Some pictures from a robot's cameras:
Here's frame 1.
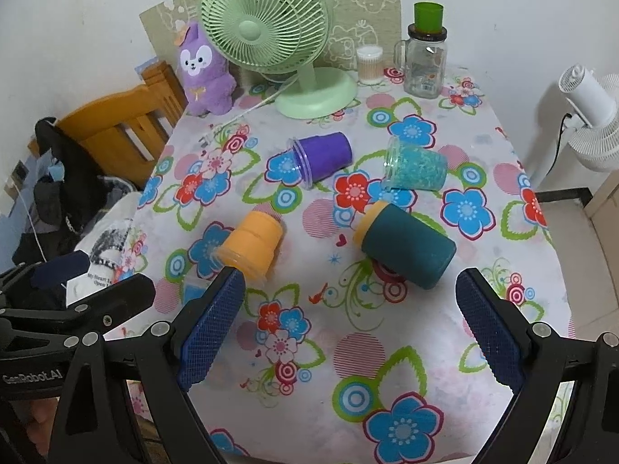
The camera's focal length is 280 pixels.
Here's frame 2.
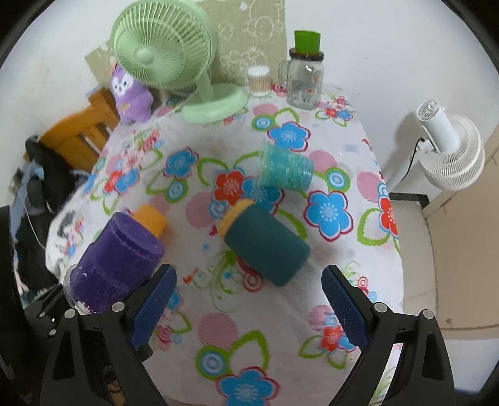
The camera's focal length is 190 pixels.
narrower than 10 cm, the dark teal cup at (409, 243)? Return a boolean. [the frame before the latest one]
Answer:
true
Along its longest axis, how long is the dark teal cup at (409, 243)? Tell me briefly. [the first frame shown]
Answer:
10.8 cm, roughly.
